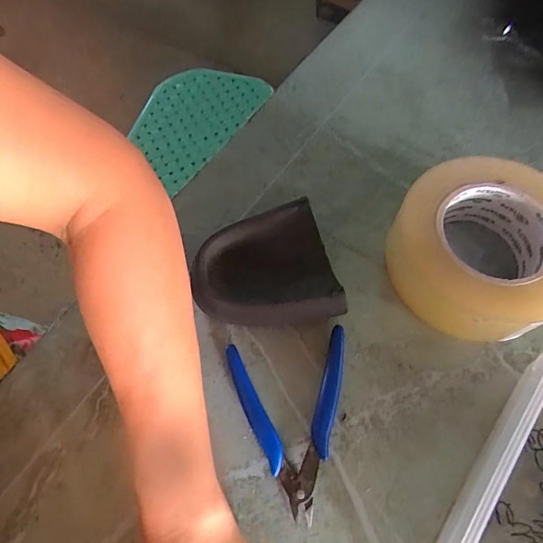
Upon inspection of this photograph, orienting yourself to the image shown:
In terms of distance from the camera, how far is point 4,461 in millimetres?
284

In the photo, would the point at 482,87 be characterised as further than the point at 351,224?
Yes

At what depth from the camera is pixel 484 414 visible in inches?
11.05

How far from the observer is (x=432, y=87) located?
16.45 inches

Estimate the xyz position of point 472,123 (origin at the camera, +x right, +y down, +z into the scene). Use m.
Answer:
(0.205, -0.151, 0.406)

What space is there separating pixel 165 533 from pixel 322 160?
32.7cm

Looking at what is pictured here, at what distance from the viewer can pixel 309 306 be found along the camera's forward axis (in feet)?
0.959

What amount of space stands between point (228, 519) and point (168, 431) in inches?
2.41

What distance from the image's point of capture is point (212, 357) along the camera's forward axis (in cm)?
30.5

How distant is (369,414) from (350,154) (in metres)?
0.247

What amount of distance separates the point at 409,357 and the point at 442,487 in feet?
0.285

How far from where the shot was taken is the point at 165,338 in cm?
22.2

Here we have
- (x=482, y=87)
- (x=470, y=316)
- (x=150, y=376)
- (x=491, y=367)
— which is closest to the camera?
(x=150, y=376)

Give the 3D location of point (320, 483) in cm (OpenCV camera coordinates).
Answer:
(3.3, 14.2, 26.7)

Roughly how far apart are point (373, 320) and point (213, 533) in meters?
0.183

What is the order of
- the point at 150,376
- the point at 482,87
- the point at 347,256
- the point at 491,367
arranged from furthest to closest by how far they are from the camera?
the point at 482,87 → the point at 347,256 → the point at 491,367 → the point at 150,376

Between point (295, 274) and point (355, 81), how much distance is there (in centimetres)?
25.4

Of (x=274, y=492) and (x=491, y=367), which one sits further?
(x=491, y=367)

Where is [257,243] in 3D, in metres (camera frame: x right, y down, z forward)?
(-0.011, -0.022, 0.324)

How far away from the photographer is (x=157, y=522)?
0.214 m

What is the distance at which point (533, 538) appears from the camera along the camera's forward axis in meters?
0.242

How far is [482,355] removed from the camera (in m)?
0.299

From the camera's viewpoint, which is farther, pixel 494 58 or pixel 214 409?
pixel 494 58
